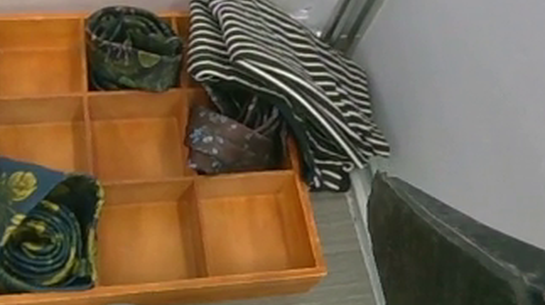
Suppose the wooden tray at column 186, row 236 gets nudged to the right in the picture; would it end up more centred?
yes
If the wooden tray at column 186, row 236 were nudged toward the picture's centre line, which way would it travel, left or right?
right
